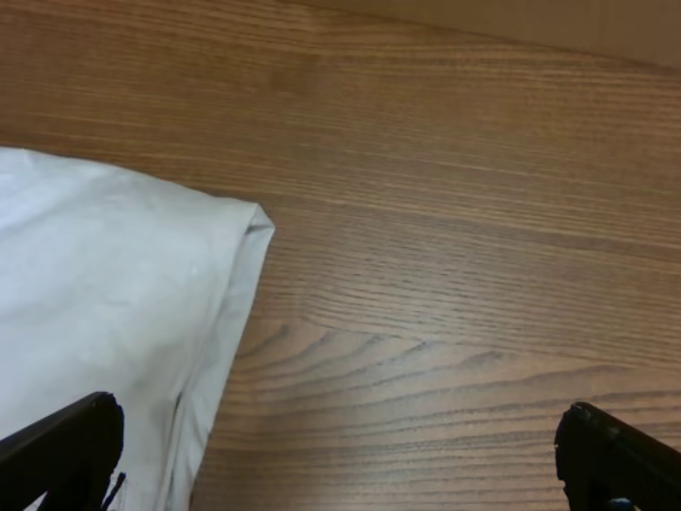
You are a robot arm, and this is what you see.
### does the gripper need to shift left to line up with the fabric located at <75, 268>
True or false?
True

### How far ahead of your fingertips is the fabric located at <75, 268>, counting only the way the gripper faces in centimeters? Round it. Tell me briefly.
16 centimetres in the pointing direction.

